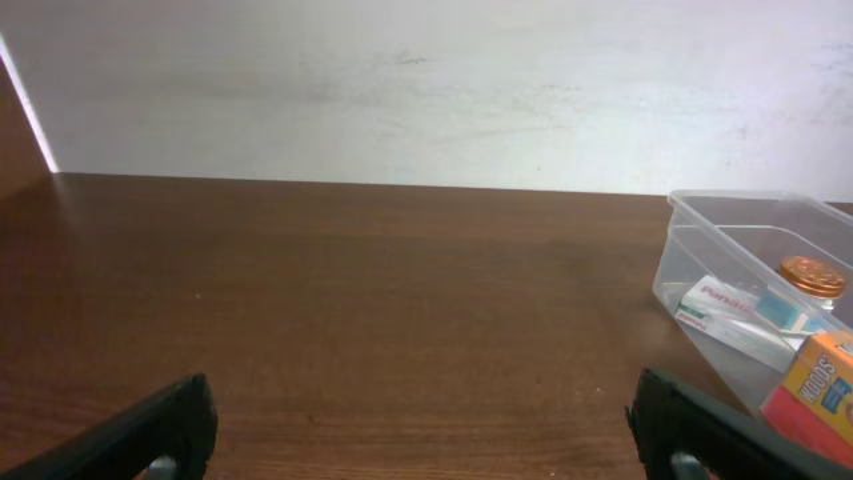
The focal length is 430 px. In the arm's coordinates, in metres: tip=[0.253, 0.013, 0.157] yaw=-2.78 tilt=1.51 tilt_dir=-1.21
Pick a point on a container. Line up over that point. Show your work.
Container: at (717, 242)
Spot straight below the gripper: below the picture
Offset right in the picture ≈ 0.229 m
Offset up in the picture ≈ 0.223 m
Picture right, in the arm's axes = (cos(yaw), sin(yaw)) = (cos(-2.78), sin(-2.78)) = (-0.935, -0.354)
Picture up, in the arm's axes = (-sin(yaw), cos(yaw)) = (0.354, -0.935)
Move = offset right × picture right + offset up × picture up = 0.229 × (-0.935, -0.354) + 0.223 × (0.354, -0.935) = (-0.135, -0.290) m
Target = tip + move = (0.253, 0.013) + (-0.135, -0.290) = (0.118, -0.277) m
Distance to move = √((-0.135)² + (-0.290)²) = 0.320 m
Lined up before moving (within 0.02 m)? 0.320 ≥ 0.02, so no
